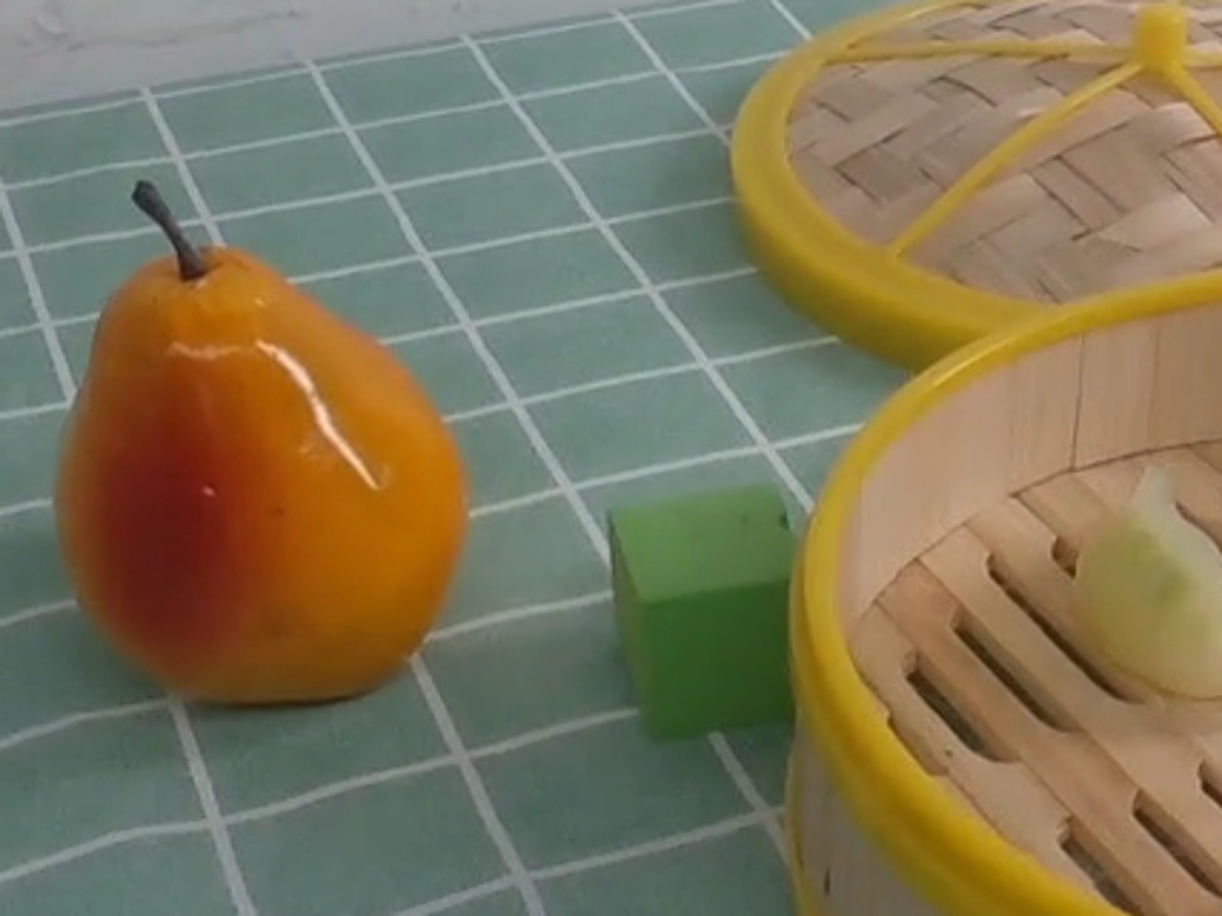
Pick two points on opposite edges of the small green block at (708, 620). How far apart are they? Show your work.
Actual size ≈ 4.6 cm
Edges: (699, 493), (717, 727)
Size in pixels = √((717 − 699)² + (727 − 493)²) = 235 px
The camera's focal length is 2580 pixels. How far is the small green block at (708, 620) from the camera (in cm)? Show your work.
Distance = focal length × actual size ÷ size in pixels = 2580 × 4.6 ÷ 235 = 50.5 cm
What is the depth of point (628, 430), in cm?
59.4
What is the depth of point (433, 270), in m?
0.662
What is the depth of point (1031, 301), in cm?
58.8
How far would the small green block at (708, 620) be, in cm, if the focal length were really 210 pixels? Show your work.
Distance = focal length × actual size ÷ size in pixels = 210 × 4.6 ÷ 235 = 4.1 cm
